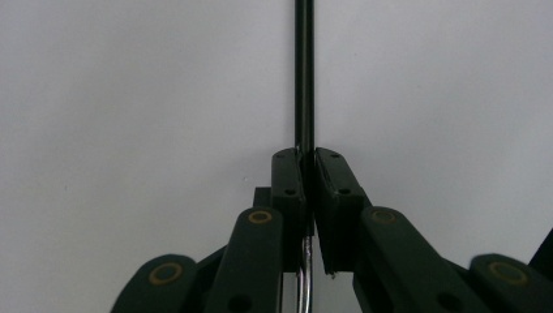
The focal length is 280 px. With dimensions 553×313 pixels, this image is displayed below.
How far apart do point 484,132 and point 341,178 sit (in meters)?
0.072

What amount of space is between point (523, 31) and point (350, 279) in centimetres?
11.6

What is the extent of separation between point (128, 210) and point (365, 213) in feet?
0.294

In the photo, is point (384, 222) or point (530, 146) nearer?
point (384, 222)

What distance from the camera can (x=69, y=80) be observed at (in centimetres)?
11.1

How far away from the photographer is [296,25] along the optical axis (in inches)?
4.29

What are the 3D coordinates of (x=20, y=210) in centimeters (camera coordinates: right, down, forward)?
(-10.1, 2.2, 11.1)

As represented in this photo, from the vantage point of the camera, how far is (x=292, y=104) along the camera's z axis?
4.28 inches

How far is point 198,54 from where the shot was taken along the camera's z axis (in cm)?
11.1

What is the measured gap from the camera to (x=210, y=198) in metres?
0.110

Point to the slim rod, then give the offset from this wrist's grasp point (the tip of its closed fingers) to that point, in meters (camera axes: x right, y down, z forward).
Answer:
(303, 72), offset (0.000, -0.038, -0.006)

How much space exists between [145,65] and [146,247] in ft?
0.233

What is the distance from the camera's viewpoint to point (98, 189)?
0.110 m

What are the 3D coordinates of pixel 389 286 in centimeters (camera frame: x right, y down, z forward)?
(2.2, 2.5, 5.4)

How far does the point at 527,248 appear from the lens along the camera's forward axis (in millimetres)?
108

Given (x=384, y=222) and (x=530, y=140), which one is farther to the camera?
(x=530, y=140)

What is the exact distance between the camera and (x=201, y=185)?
0.360ft
